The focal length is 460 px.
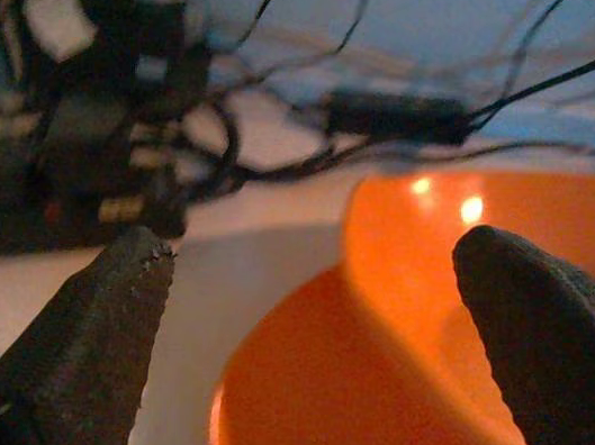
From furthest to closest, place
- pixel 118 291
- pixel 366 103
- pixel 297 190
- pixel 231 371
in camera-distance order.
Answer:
1. pixel 366 103
2. pixel 297 190
3. pixel 231 371
4. pixel 118 291

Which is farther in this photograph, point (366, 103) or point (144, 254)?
point (366, 103)

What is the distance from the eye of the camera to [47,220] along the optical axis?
0.887 ft

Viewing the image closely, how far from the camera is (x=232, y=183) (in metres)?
0.36

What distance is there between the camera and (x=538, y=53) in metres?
0.41

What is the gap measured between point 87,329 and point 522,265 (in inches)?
2.86

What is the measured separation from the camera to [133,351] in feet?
0.25

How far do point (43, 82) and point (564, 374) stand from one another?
442 mm

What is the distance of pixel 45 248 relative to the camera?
0.27 m

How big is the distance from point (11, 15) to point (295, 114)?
275 mm

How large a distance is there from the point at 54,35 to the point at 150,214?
20.4cm

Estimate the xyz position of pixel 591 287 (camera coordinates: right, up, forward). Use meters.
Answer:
(0.047, -0.010, 0.074)

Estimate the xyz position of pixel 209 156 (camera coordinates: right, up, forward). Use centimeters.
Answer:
(-7.3, 5.4, 37.1)

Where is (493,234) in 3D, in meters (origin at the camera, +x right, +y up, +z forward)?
(0.040, -0.002, 0.094)

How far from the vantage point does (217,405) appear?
17.6 centimetres

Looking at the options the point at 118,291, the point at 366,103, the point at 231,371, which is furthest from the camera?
the point at 366,103

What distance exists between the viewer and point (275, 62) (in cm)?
47.3

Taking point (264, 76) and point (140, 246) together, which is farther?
point (264, 76)

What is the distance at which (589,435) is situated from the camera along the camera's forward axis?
0.06 m

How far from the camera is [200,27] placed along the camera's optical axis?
440 millimetres

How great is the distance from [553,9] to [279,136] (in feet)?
0.86

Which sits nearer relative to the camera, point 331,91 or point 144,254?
point 144,254
